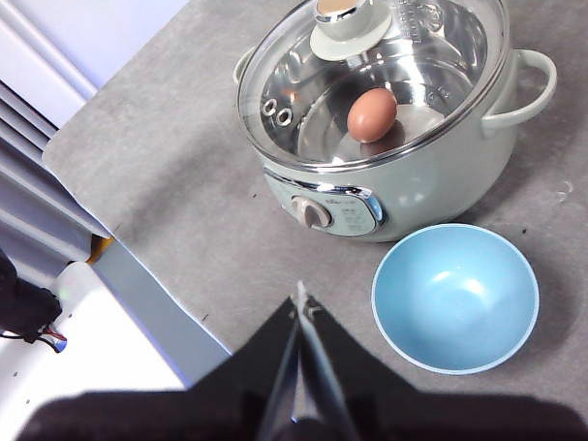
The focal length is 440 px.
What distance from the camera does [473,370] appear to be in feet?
0.98

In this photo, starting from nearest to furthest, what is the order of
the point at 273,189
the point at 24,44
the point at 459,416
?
1. the point at 459,416
2. the point at 273,189
3. the point at 24,44

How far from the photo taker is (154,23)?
4.850 ft

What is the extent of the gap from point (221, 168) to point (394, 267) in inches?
12.08

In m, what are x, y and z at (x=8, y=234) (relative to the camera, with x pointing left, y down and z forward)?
(0.951, 0.045, 1.478)

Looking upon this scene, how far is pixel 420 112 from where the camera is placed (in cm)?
47.7

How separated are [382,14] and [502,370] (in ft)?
0.98

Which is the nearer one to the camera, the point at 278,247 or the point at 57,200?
the point at 278,247

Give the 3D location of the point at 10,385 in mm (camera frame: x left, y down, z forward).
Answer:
(345, 200, 536)

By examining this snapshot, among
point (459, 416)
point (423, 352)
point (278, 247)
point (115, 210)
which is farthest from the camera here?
point (115, 210)

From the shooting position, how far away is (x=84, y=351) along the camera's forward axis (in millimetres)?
516

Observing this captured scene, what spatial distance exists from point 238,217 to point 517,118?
12.77 inches

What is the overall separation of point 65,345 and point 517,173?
538mm

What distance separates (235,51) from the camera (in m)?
0.72

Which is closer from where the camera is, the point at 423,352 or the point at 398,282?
the point at 423,352

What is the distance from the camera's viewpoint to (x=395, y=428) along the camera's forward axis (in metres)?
0.05

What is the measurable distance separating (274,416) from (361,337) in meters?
0.33

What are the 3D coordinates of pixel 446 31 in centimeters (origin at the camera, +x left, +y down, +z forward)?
(-14.3, -17.8, 41.2)

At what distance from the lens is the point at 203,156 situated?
0.62 m

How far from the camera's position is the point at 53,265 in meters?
1.63

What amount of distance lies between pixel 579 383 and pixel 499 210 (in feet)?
0.52

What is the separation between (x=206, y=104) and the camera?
2.228 ft

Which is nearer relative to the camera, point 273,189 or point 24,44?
point 273,189
